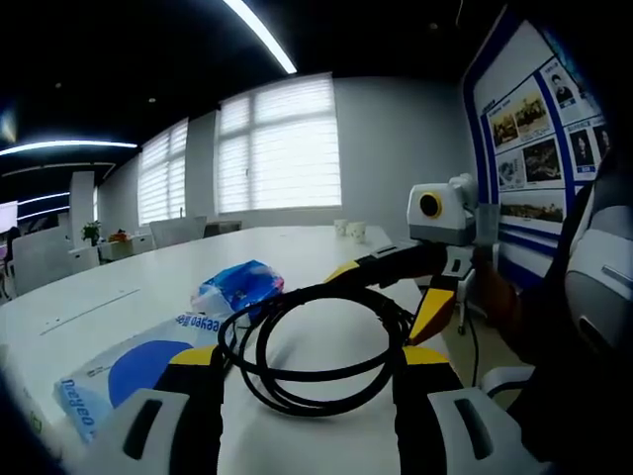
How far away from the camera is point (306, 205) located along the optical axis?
2.293 m

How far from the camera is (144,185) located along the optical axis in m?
3.058

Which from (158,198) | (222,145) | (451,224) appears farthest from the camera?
(158,198)

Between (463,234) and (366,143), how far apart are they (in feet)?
6.861

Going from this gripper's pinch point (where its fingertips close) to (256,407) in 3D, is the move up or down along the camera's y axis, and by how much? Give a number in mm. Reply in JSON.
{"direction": "down", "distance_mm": 70}

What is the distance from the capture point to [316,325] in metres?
0.250

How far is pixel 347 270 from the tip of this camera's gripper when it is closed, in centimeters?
9.9

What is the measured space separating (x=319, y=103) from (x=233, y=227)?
179.5 cm

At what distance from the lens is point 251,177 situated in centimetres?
242.0

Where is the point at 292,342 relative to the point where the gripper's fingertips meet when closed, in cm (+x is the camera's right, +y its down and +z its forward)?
(-1.9, 5.0, 9.0)

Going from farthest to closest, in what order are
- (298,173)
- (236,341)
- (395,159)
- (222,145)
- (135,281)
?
(222,145) > (298,173) > (395,159) > (135,281) > (236,341)

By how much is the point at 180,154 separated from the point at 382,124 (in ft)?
9.891

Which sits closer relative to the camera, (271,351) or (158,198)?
(271,351)

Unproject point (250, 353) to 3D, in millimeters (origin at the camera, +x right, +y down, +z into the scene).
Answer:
(-64, 107, 193)

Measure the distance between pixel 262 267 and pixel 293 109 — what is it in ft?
8.160

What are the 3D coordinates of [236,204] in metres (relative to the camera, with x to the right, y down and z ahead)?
(-0.970, -0.599, 2.533)

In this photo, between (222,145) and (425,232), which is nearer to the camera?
(425,232)

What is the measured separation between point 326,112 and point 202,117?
1.986m

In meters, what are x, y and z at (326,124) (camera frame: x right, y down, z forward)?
(0.163, -1.421, 2.042)

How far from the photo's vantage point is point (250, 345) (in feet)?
0.681

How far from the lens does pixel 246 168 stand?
2.418 m

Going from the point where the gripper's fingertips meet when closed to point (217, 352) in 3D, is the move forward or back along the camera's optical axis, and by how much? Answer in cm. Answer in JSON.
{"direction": "back", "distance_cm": 3.0}

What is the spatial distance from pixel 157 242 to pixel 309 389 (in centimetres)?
159.3

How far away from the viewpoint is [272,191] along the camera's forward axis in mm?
2375

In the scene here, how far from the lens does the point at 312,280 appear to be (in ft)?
1.350

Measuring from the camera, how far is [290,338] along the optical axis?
0.223 m

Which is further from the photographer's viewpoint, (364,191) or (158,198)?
(158,198)
